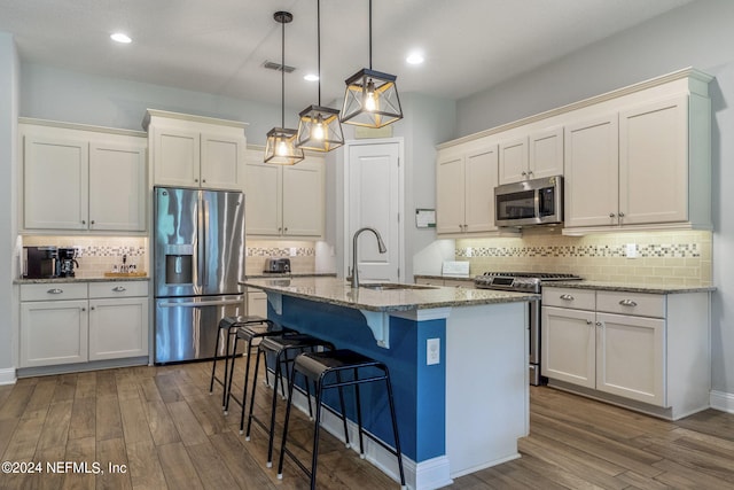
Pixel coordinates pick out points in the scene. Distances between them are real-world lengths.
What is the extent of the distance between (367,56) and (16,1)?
2.76 m

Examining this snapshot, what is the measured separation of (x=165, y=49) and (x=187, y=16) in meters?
0.75

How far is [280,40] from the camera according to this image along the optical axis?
416cm

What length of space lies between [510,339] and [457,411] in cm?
51

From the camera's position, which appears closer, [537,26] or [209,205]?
[537,26]

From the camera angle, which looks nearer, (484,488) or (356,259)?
(484,488)

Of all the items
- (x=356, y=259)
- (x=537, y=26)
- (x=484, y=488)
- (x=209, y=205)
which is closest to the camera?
(x=484, y=488)

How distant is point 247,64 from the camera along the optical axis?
4.69 meters

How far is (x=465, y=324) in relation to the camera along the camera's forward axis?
238 cm

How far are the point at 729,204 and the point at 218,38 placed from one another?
4.18m

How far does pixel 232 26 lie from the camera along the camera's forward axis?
390 cm

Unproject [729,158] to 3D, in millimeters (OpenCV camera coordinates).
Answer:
(2538, -601, 3324)

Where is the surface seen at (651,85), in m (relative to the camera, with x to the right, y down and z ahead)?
(2.06, -1.15, 3.44)

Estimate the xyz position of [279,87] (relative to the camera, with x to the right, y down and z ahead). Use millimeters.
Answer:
(-985, -1764, 5336)

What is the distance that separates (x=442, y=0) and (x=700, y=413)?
343 cm

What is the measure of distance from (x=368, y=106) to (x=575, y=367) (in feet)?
8.37

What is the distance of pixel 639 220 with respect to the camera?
3.52m

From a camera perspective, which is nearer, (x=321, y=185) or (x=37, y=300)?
(x=37, y=300)

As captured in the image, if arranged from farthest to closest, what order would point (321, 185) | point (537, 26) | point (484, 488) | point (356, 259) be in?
point (321, 185)
point (537, 26)
point (356, 259)
point (484, 488)

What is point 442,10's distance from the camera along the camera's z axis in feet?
12.0

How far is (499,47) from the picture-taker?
430 cm

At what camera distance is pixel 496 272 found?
16.5 ft

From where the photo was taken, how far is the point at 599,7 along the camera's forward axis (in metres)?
3.58
